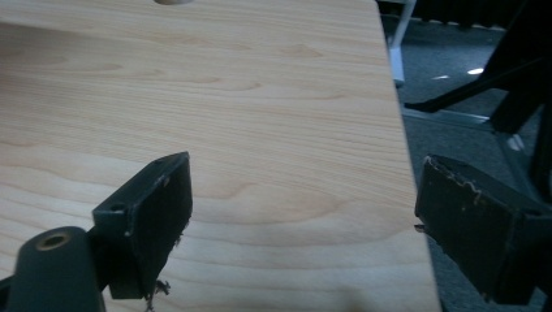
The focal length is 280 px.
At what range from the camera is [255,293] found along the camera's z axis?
0.12 metres

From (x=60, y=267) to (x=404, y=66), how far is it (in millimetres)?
1553

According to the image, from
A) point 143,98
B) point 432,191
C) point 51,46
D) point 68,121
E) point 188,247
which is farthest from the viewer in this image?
point 51,46

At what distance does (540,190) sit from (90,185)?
116.0 cm

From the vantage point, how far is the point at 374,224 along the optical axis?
5.70 inches

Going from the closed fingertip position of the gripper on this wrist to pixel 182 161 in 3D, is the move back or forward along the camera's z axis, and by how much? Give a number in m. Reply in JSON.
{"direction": "back", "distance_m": 0.023}

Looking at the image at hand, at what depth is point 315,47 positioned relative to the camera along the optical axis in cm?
27.6

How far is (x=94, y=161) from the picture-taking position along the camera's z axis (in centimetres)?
16.3

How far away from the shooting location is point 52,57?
239 mm

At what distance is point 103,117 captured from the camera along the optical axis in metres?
0.19

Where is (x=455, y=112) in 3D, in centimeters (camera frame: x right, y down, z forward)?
(73.7, -17.8, 115.5)

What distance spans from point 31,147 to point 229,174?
0.398 ft

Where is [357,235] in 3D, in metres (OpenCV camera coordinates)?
(0.040, 0.040, 0.140)

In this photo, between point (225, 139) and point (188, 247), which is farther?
point (225, 139)

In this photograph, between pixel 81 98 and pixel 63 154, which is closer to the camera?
pixel 63 154

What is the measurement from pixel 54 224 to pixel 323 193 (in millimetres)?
136

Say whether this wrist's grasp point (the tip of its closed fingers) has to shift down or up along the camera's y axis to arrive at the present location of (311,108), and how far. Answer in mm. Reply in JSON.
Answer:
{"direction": "up", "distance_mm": 41}

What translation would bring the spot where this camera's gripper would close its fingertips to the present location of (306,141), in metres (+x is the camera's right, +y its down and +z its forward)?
(0.011, -0.016, 0.072)

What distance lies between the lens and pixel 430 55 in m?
1.48

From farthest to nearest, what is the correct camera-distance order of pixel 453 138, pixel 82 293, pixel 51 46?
pixel 453 138
pixel 51 46
pixel 82 293

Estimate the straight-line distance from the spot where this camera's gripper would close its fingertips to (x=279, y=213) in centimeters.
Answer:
4.2

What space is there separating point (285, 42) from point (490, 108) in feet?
4.15

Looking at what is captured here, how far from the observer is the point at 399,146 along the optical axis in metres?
0.19

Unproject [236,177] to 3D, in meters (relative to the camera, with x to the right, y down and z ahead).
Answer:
(-0.022, 0.012, 0.161)

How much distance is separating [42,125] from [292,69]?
0.19 meters

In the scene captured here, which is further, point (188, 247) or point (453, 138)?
point (453, 138)

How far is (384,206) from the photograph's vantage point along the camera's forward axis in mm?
153
